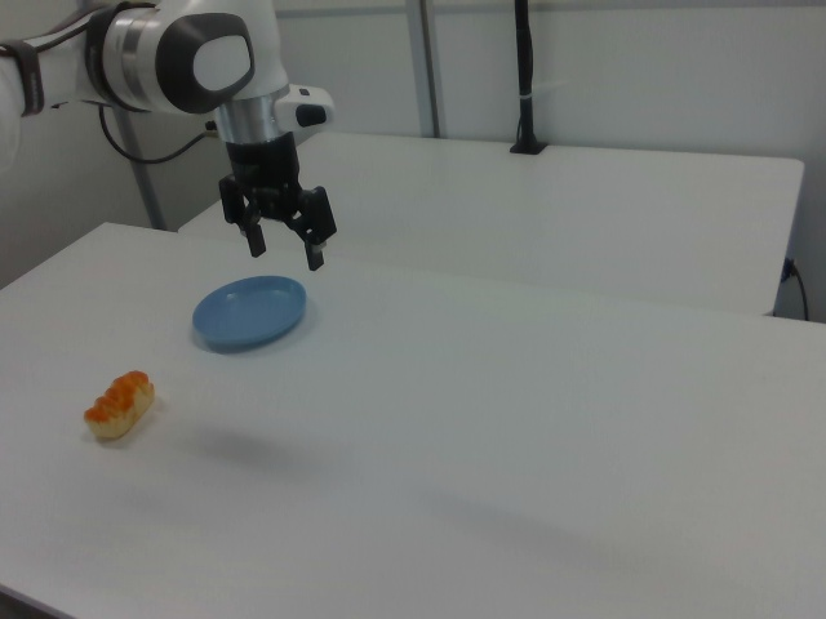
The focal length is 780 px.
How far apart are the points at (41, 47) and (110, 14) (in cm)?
7.3
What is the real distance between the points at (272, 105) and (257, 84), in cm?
2.7
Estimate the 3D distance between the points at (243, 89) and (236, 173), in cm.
10.5
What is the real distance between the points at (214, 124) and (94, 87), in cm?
13.0
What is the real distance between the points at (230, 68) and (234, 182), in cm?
20.6
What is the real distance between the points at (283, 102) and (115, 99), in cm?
16.6
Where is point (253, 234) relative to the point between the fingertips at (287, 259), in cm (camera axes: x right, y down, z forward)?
-4.2, -3.2, 0.2
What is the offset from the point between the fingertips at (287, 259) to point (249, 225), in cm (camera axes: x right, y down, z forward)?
-4.3, -4.1, -1.4
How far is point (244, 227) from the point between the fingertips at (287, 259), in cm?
6.4
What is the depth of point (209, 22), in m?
0.727
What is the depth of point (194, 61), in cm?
71.1
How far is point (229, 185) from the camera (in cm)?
93.0
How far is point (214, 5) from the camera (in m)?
0.739
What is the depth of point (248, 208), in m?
0.923
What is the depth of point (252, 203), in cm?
91.1
